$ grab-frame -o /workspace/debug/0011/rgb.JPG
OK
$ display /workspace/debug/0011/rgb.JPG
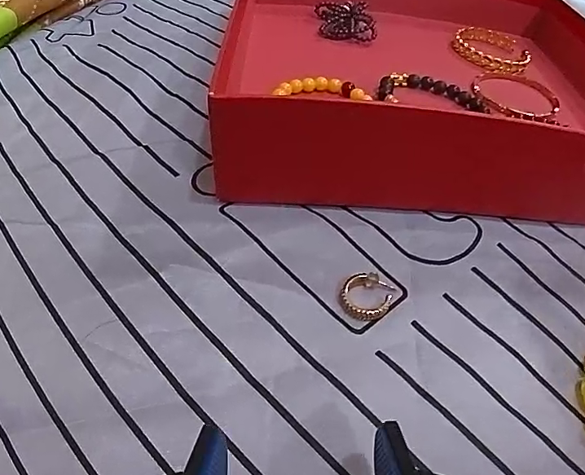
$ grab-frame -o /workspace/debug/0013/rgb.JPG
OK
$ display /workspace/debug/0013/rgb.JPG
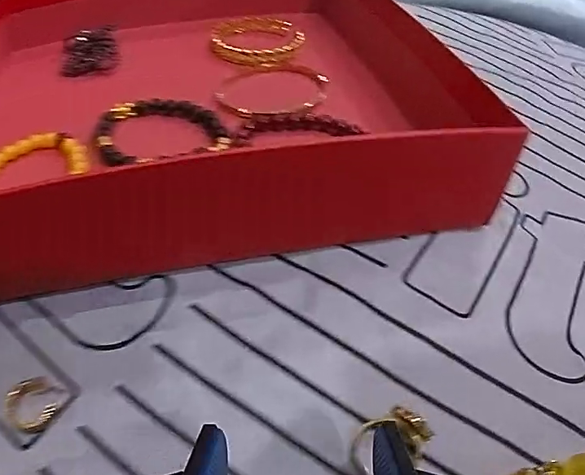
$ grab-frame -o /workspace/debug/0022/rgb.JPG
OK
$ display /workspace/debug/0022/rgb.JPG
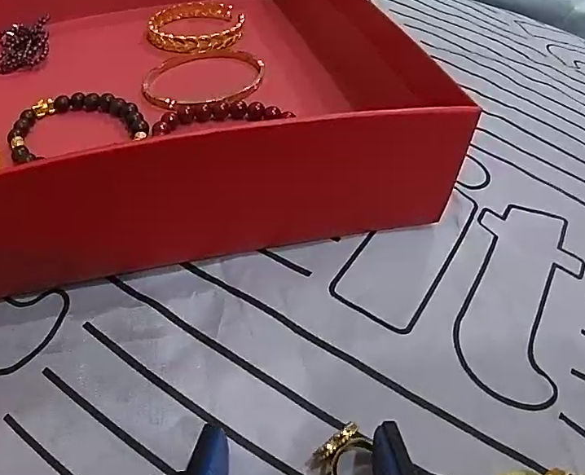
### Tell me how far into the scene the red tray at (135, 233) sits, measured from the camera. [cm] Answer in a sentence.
It's about 13.9 cm away.

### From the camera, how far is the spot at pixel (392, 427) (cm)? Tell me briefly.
11.1 cm, roughly.

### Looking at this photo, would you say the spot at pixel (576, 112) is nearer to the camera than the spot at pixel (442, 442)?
nope

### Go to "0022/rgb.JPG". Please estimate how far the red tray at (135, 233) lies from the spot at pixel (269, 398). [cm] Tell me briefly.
About 6.0 cm apart.

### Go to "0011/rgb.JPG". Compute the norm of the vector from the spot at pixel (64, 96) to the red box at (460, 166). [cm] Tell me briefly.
21.0 cm

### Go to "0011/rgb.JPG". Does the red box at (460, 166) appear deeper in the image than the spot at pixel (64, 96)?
nope

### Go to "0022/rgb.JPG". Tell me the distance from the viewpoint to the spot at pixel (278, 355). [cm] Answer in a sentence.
It's 13.9 cm away.

